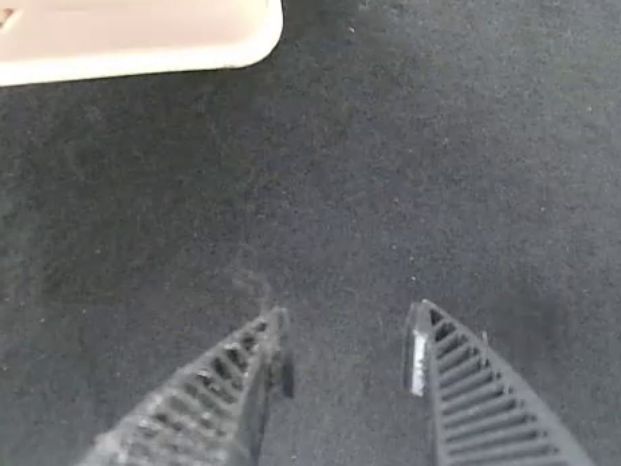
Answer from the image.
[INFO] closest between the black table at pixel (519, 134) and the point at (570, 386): the point at (570, 386)
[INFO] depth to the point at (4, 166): 8.3 in
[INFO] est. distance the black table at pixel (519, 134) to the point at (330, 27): 3.2 in
